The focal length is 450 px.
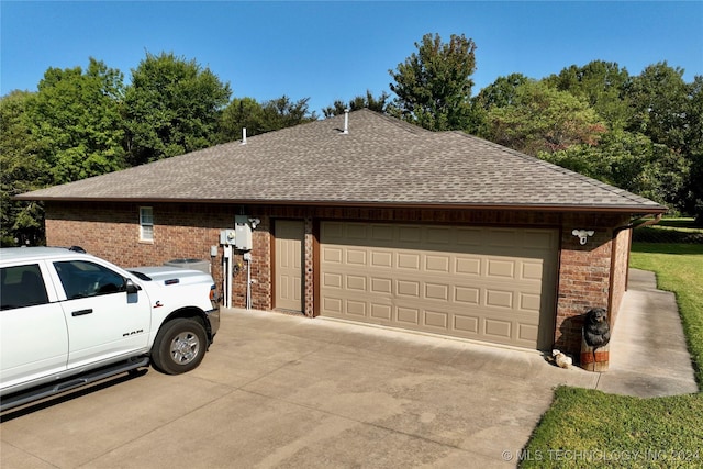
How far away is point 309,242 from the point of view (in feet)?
32.5

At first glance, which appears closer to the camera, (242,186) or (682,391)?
(682,391)

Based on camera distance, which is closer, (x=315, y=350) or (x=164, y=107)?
(x=315, y=350)

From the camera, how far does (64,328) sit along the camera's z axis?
506cm

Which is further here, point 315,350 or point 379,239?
point 379,239

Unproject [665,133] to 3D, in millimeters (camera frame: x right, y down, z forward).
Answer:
(25602, -8250, 36438)

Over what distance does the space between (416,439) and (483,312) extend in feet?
12.7

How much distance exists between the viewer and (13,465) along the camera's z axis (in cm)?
430

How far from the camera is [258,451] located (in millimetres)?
4551

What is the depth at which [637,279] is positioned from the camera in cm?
1596

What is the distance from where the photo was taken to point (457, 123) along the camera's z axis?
36656 mm

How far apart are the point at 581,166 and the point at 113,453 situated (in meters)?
22.2

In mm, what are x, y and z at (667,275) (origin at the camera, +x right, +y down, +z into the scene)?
(11840, 1524, 16734)

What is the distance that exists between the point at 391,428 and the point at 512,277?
4.02 metres

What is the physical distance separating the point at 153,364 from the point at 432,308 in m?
5.01

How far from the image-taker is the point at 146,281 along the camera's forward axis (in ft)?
20.4

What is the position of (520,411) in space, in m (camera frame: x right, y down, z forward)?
(2.08, 2.19, 5.52)

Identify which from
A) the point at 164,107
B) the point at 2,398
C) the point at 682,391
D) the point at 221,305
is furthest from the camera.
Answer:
the point at 164,107

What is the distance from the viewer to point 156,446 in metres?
4.66

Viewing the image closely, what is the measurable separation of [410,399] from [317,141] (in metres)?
9.82

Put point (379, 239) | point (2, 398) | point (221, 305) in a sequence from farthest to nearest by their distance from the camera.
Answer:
point (221, 305) > point (379, 239) > point (2, 398)

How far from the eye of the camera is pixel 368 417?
532 centimetres

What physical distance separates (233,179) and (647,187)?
80.4 feet
